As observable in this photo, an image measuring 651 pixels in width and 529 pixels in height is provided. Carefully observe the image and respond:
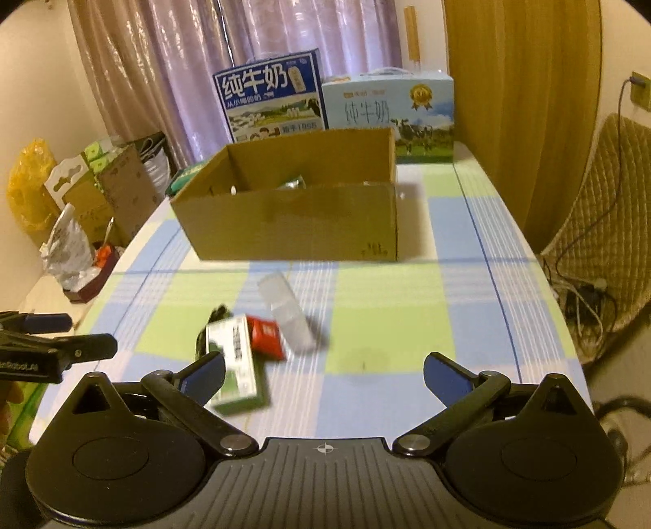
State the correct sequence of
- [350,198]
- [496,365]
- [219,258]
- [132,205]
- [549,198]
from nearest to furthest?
[496,365], [350,198], [219,258], [549,198], [132,205]

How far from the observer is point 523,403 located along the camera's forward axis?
0.073 m

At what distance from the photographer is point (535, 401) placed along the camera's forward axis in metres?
0.062

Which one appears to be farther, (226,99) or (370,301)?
(226,99)

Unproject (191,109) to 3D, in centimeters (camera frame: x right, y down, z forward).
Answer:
(-72.2, -92.8, 136.0)

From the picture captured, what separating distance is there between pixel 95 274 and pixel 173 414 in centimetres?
121.4

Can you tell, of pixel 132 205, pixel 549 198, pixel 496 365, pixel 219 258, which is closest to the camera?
pixel 496 365

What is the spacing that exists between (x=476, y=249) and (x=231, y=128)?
1.832 ft

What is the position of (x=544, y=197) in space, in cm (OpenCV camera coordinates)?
(70.4, -26.5, 76.8)

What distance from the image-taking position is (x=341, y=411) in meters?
0.295

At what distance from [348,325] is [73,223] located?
122.6 centimetres

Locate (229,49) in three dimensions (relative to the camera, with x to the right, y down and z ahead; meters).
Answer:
(-0.462, -1.130, 1.127)

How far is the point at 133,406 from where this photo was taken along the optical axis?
73 mm

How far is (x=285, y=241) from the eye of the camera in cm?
43.7

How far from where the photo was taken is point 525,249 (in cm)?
40.3

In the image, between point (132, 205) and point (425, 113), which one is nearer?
point (425, 113)

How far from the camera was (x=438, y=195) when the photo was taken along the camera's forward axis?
1.737 ft

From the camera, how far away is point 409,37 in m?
0.805

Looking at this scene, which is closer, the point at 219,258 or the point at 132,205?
the point at 219,258

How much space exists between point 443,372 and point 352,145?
0.491 meters

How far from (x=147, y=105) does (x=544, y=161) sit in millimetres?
1913

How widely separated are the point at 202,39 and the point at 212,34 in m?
0.057

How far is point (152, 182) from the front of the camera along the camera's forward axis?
1.374 meters
